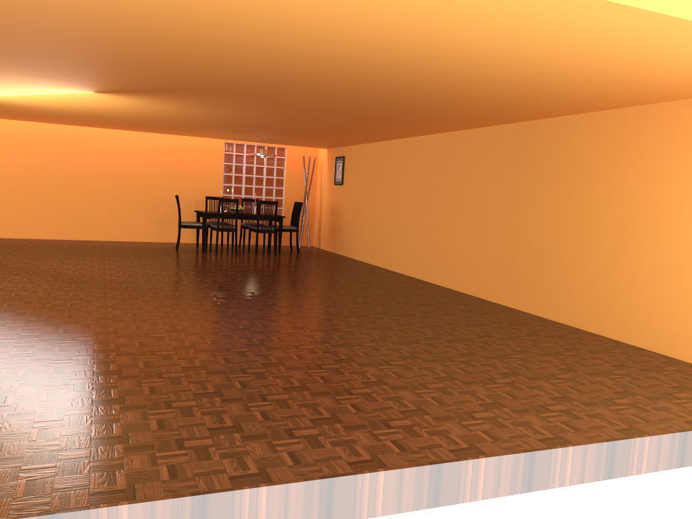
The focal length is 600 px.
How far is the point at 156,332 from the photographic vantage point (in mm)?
3825

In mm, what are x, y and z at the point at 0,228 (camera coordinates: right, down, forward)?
(-5144, -458, 8918)

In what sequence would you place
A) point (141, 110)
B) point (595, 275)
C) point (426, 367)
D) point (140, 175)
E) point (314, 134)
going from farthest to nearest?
point (140, 175), point (314, 134), point (141, 110), point (595, 275), point (426, 367)

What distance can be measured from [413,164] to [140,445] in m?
5.75

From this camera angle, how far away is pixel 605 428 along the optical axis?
2.63 meters

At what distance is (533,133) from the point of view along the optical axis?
5351mm

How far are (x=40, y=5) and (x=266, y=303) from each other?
114 inches

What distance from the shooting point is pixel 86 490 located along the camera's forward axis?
1829 mm

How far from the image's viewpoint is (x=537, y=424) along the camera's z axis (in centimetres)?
263

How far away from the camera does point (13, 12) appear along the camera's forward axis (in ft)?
9.39

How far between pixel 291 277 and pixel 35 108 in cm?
351

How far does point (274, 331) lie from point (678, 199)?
9.34 ft

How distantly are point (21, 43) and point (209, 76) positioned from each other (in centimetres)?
116

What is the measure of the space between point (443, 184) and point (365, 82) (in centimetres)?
288

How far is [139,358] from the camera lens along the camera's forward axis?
324 centimetres

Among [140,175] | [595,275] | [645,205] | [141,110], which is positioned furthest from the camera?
[140,175]

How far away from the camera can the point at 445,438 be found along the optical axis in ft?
7.88

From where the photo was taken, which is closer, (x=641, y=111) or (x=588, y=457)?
(x=588, y=457)

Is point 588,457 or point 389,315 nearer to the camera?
point 588,457

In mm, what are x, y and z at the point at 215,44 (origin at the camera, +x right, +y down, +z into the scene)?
(-708, -1167, 3261)

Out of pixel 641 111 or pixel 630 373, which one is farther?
pixel 641 111

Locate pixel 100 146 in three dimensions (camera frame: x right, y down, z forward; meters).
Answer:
(-3.81, -1.76, 9.29)

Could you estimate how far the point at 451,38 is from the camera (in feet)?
9.30
